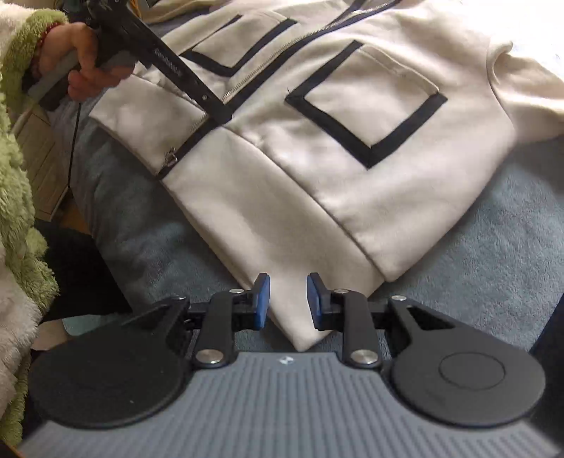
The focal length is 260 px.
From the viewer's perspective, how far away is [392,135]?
0.208 m

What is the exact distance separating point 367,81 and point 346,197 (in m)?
0.133

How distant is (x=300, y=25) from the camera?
0.911 ft

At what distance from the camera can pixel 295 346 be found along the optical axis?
17.8 cm

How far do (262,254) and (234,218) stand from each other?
3.9 cm

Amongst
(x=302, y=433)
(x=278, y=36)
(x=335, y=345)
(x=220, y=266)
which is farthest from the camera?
(x=278, y=36)

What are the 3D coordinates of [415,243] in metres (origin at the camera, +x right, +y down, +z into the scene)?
(0.094, 0.018, 0.174)

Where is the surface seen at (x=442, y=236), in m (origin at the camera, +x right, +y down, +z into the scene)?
(0.124, 0.014, 0.182)

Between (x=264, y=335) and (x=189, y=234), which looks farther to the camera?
(x=189, y=234)

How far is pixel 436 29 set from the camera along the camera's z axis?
9.19 inches

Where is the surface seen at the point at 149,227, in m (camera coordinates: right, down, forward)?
(-0.134, 0.008, 0.236)

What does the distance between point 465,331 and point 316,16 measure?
38.2cm

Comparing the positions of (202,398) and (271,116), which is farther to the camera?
(271,116)

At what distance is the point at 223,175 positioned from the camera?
0.757 feet

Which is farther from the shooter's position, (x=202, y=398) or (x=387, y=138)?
(x=387, y=138)

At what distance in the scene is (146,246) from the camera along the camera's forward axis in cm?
23.1

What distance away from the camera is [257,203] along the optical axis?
0.216 meters

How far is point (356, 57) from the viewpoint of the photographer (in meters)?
0.242

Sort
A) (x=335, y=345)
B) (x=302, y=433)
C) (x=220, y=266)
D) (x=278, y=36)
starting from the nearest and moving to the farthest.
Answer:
(x=302, y=433)
(x=335, y=345)
(x=220, y=266)
(x=278, y=36)

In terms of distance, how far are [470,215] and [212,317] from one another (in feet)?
0.682

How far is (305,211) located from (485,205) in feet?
0.524

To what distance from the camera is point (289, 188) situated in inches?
8.33

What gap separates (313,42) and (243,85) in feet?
0.334
